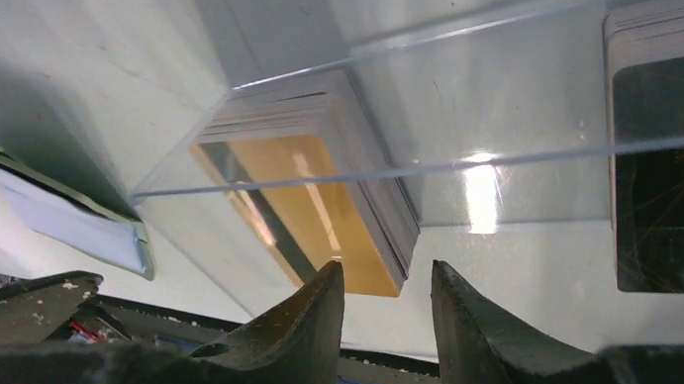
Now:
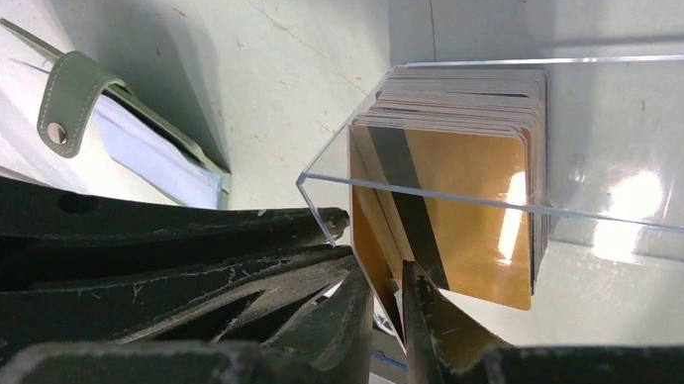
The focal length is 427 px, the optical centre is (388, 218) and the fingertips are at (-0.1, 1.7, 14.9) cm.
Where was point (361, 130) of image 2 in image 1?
[195, 148]
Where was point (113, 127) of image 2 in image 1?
[17, 196]
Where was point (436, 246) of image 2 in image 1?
[296, 244]
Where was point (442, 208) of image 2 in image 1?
[279, 201]
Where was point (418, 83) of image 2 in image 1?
[246, 100]
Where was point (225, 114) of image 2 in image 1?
[116, 164]
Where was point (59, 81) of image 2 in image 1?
out of view
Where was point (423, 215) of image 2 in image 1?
[273, 214]
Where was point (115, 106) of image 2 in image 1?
[4, 173]
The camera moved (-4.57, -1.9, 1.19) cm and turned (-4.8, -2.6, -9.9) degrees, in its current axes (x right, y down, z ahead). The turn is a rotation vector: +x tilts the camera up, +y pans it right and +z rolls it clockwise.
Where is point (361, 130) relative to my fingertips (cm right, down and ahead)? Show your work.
In image 1: (195, 148)
Lens distortion: small
Corrected for the turn = (195, 148) rotated by (4.8, 2.6, 9.9) degrees = (232, 82)
Disparity in x = 232 − 361 = -129 px
Pixels from centre = 232 − 388 = -156 px
Depth = (focal length × move right − pixels from centre × move ahead) ÷ disparity = (427 × (-4.57) − (-156) × 1.19) ÷ (-129) = (-1951.39 − (-185.64)) ÷ (-129) = -1765.75 ÷ (-129) = 13.7 cm
Right of the camera = (x − centre x) × depth ÷ focal length = (361 − 388) × 13.7 ÷ 427 = -0.9 cm
Down from the camera = (y − centre y) × depth ÷ focal length = (130 − 218) × 13.7 ÷ 427 = -2.8 cm
From the fingertips = (right, down, depth) − fingertips = (-0.9, -2.8, 13.7) − (-0.1, 1.7, 14.9) = (-0.8, -4.5, -1.2) cm
Between the fingers? no
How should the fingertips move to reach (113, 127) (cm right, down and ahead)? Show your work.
In image 1: (17, 196)
Lens distortion: small
Corrected for the turn = (17, 196) rotated by (4.8, 2.6, 9.9) degrees = (57, 101)
Disparity in x = 57 − 113 = -56 px
Pixels from centre = 57 − 388 = -331 px
Depth = (focal length × move right − pixels from centre × move ahead) ÷ disparity = (427 × (-4.57) − (-331) × 1.19) ÷ (-56) = (-1951.39 − (-393.89)) ÷ (-56) = -1557.5 ÷ (-56) = 27.8 cm
Right of the camera ≈ -18.1 cm
Down from the camera ≈ -6.1 cm
From the fingertips = (right, down, depth) − fingertips = (-18.1, -6.1, 27.8) − (-0.1, 1.7, 14.9) = (-18.0, -7.8, 12.9) cm
Between the fingers? no
